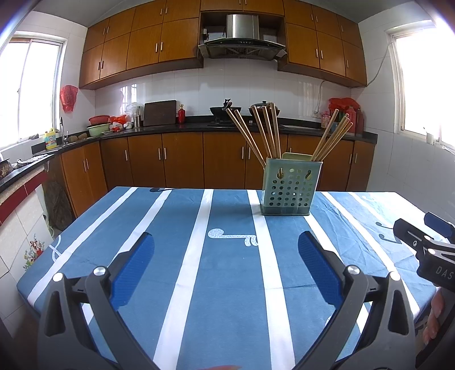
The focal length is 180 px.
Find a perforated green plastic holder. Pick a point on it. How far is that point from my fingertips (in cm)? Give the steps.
Where the fingertips would meet: at (226, 231), depth ≈ 13.1 cm
Perforated green plastic holder: at (291, 178), depth ≈ 36.4 cm
Ahead = object depth − fingertip depth = 36.4 − 13.1 = 23.3 cm
Right of the fingertips ≈ 14.1 cm
Down from the fingertips ≈ -5.2 cm
Straight-line distance = √(ahead² + right² + down²) = √(23.3² + 14.1² + (-5.2)²) = 27.7 cm
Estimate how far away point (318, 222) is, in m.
0.371
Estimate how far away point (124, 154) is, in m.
1.476
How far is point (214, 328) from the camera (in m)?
0.157
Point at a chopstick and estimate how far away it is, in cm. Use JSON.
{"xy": [261, 158], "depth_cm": 36.1}
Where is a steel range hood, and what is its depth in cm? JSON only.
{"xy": [241, 43], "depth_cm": 120.5}
